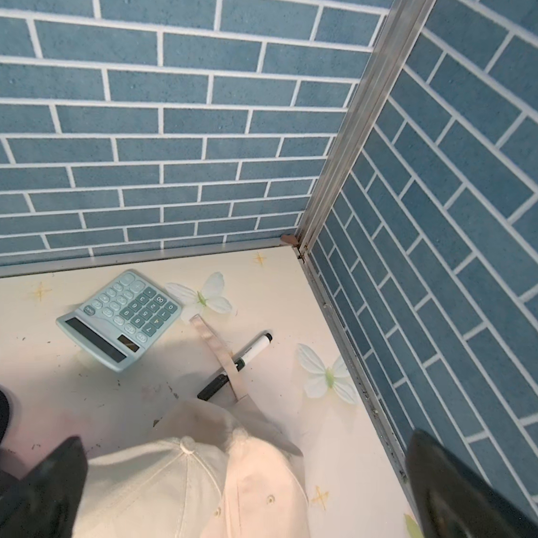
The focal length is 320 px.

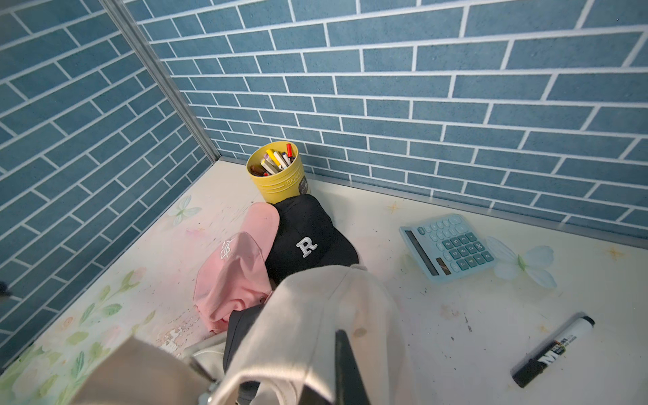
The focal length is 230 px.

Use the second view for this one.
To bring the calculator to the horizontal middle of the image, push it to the left.
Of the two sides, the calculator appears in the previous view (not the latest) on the left.
